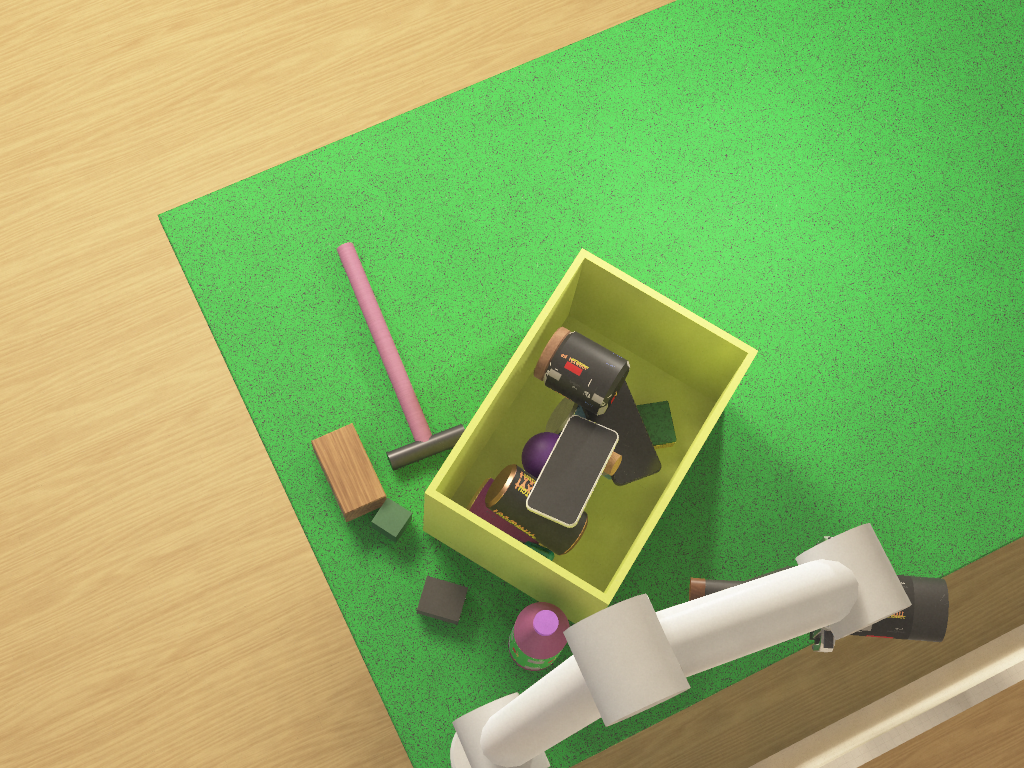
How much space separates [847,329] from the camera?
2258mm

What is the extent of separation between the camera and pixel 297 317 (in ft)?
7.255

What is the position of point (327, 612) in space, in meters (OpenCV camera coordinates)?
(-0.350, 0.434, 3.003)

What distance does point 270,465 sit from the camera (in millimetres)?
3081

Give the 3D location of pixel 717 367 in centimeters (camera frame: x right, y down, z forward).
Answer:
(27.3, -2.2, 209.9)

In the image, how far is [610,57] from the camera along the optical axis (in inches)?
93.09

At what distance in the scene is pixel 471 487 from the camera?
2151mm

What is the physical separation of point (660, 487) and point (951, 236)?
58.4 centimetres

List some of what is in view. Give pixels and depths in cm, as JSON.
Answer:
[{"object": "block", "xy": [349, 472], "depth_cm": 209.9}, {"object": "jar", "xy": [581, 370], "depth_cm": 198.6}]

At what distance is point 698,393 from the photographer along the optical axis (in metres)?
2.212

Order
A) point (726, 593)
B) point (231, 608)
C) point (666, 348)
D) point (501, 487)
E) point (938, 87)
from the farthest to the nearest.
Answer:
1. point (231, 608)
2. point (938, 87)
3. point (666, 348)
4. point (501, 487)
5. point (726, 593)

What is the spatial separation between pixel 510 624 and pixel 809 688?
1.109 metres

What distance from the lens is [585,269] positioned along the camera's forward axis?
206.0cm

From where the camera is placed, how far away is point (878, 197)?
7.622ft

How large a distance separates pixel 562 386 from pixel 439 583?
31.6 centimetres

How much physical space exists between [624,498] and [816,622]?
2.008 feet

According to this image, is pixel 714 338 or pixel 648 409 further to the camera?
pixel 648 409

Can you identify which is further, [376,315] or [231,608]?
[231,608]
